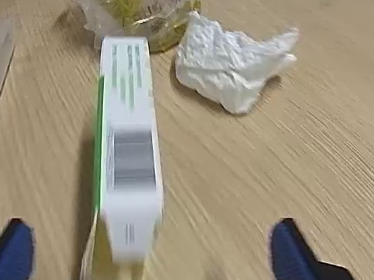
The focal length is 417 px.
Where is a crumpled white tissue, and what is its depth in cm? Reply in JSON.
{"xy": [234, 68], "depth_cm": 21.8}
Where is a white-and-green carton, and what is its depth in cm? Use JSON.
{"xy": [129, 149], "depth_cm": 13.3}
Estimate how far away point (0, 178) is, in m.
0.203
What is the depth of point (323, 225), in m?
0.176
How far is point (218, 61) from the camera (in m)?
0.222
